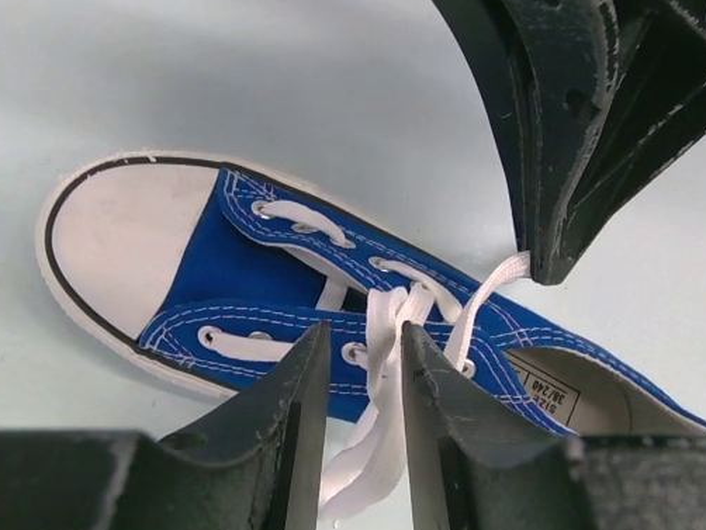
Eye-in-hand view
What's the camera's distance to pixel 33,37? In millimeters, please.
About 238 mm.
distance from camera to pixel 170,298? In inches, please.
7.4 in.
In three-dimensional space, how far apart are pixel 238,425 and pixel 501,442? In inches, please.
Best guess: 1.5 in.
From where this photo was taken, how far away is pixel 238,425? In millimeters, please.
It's roughly 83 mm from the lens.
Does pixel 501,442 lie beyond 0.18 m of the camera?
no
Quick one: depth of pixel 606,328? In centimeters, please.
Close to 26.2 cm.
